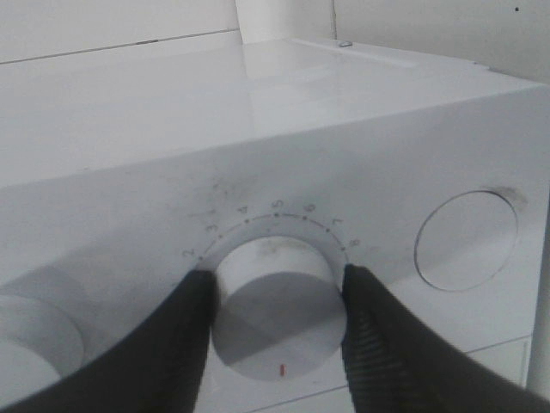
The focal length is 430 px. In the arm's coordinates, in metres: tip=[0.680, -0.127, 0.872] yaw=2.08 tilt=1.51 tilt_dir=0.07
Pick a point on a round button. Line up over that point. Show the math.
Round button: at (467, 238)
Where the gripper would land: (275, 301)
Gap right in the image ≈ -0.009 m (measured parallel to the ground, though from here the point appears right of the landing spot)
Gap up in the image ≈ -0.012 m (measured parallel to the ground, though from here the point appears above the landing spot)
Image right, in the arm's axes = (cos(yaw), sin(yaw)) = (cos(2.08), sin(2.08)) = (-0.487, 0.873)
Image up, in the arm's axes = (-sin(yaw), cos(yaw)) = (-0.873, -0.487)
Move = gap right × image right + gap up × image up = -0.009 × (-0.487, 0.873) + (-0.012) × (-0.873, -0.487) = (0.015, -0.002) m
Goal = tip + move = (0.680, -0.127) + (0.015, -0.002) = (0.695, -0.129) m
Distance to move = √(0.015² + (-0.002)²) = 0.015 m
Already lined up (within 0.02 m)? 0.015 < 0.02, so yes
